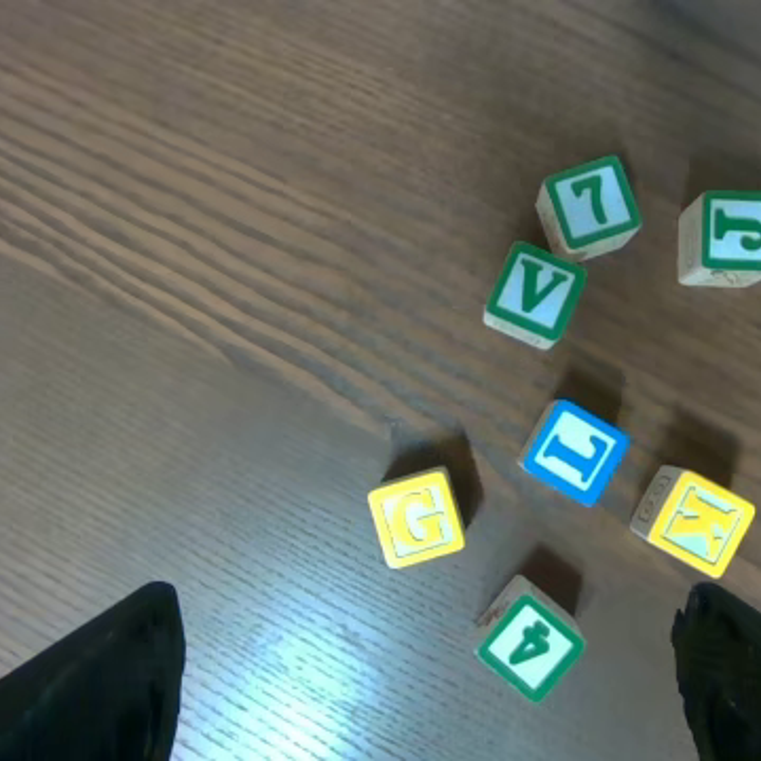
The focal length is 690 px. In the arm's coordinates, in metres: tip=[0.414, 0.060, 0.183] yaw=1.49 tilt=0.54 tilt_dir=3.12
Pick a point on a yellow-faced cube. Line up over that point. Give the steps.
Yellow-faced cube: pixel (415, 516)
Where the gripper would land: (435, 509)
Offset right in the picture ≈ -0.008 m
Offset up in the picture ≈ -0.003 m
Picture right, in the arm's axes = (cos(yaw), sin(yaw)) = (cos(1.49), sin(1.49)) = (0.081, 0.997)
Picture up, in the arm's axes = (-sin(yaw), cos(yaw)) = (-0.997, 0.081)
Move = offset right × picture right + offset up × picture up = -0.008 × (0.081, 0.997) + (-0.003) × (-0.997, 0.081) = (0.002, -0.008) m
Goal = tip + move = (0.414, 0.060) + (0.002, -0.008) = (0.416, 0.052) m
Length of the move = √(0.002² + (-0.008)²) = 0.008 m
Lined up to begin with (within 0.02 m)? 0.008 < 0.02, so yes
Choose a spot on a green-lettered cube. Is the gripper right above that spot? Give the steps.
Green-lettered cube: pixel (533, 299)
Where the gripper would land: (435, 509)
Offset right in the picture ≈ 0.036 m
Offset up in the picture ≈ 0.079 m
Picture right, in the arm's axes = (cos(yaw), sin(yaw)) = (cos(1.49), sin(1.49)) = (0.081, 0.997)
Picture up, in the arm's axes = (-sin(yaw), cos(yaw)) = (-0.997, 0.081)
Move = offset right × picture right + offset up × picture up = 0.036 × (0.081, 0.997) + 0.079 × (-0.997, 0.081) = (-0.076, 0.042) m
Goal = tip + move = (0.414, 0.060) + (-0.076, 0.042) = (0.338, 0.102) m
Length of the move = √((-0.076)² + 0.042²) = 0.087 m
Lined up (within 0.02 m)? 0.087 ≥ 0.02, so no
